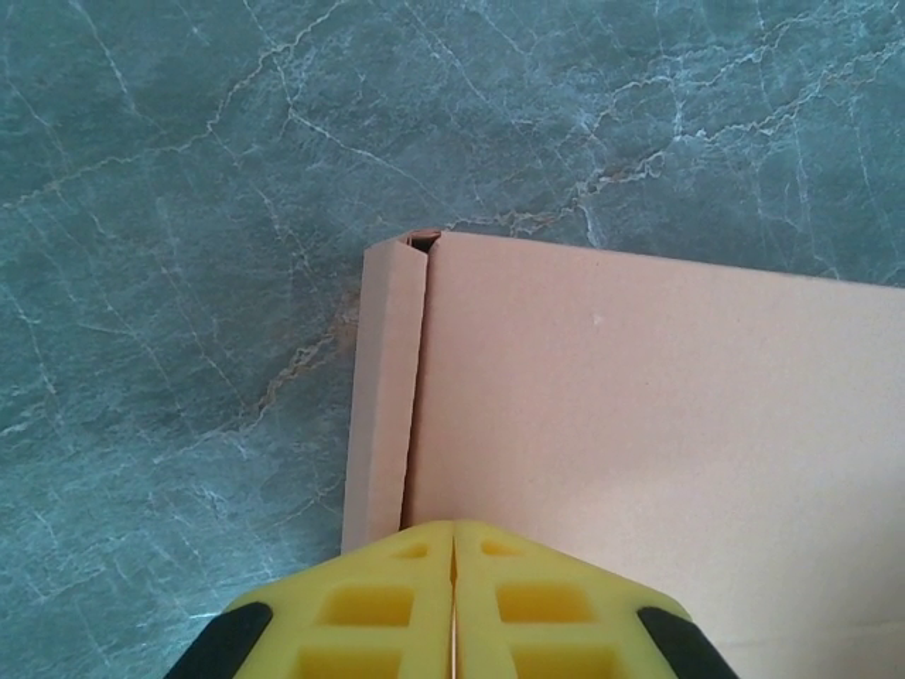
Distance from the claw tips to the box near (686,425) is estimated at 4.9 cm.
